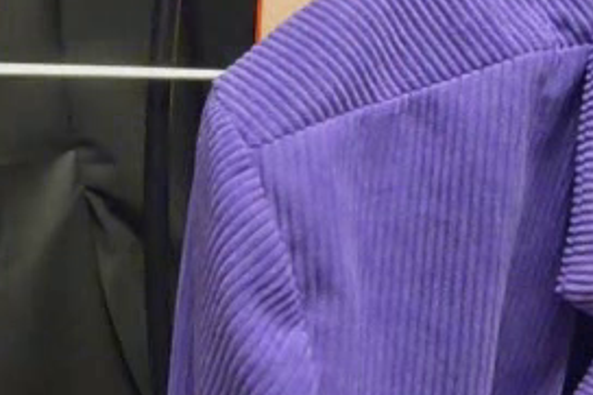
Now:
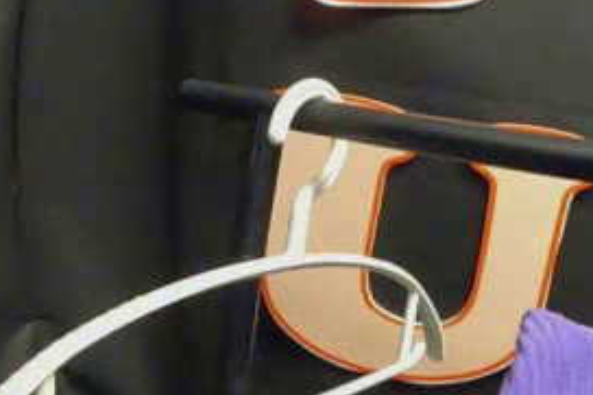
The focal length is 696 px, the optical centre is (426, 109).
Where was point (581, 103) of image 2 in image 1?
out of view
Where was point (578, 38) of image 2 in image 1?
out of view
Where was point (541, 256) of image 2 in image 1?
hidden
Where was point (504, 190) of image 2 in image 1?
out of view
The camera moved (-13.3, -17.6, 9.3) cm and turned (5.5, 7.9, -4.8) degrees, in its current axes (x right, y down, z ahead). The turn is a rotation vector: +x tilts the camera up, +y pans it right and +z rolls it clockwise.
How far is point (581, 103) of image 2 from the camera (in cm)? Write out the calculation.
Match in image 1: out of view, so can't triangulate
Estimated depth ≈ 62.9 cm
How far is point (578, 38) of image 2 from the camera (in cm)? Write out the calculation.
Match in image 1: out of view, so can't triangulate
Estimated depth ≈ 63.7 cm
